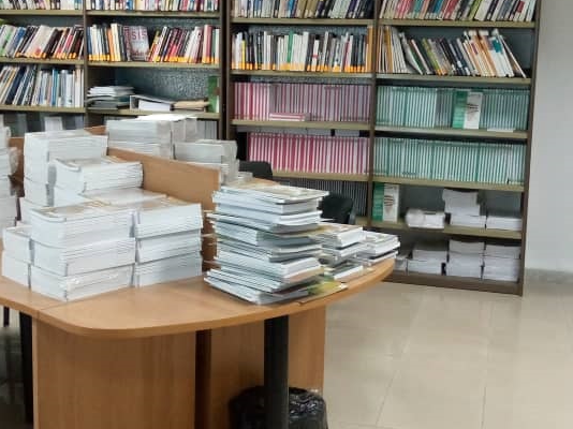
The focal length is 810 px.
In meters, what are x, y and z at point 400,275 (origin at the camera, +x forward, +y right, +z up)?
(5.52, 0.78, -0.41)

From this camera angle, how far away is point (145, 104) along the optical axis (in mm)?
5774

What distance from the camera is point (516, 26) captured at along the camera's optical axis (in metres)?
4.95

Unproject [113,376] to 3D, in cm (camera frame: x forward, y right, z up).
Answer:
(259, -55, -52)

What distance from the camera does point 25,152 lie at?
10.1ft

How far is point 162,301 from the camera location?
241 centimetres

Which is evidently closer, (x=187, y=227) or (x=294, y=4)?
(x=187, y=227)

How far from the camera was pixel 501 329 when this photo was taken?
4638 millimetres

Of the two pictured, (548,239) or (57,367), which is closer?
(57,367)

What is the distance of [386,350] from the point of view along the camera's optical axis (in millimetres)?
4259

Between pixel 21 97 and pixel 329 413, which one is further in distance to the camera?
pixel 21 97

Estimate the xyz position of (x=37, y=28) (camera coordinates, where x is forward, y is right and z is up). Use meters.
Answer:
(5.86, -1.82, 1.36)

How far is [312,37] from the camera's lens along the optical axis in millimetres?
5394

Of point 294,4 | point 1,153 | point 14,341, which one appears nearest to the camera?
point 1,153

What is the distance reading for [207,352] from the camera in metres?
2.87

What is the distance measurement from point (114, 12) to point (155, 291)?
11.9 ft

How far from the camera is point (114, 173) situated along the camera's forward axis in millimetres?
2898

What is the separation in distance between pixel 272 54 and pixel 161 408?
10.6 ft

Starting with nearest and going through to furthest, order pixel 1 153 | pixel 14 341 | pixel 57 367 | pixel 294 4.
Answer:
pixel 57 367 < pixel 1 153 < pixel 14 341 < pixel 294 4

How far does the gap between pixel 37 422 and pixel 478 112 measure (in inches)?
145

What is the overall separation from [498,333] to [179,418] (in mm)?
2353

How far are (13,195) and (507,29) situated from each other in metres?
3.46

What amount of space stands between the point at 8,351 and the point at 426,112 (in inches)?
118
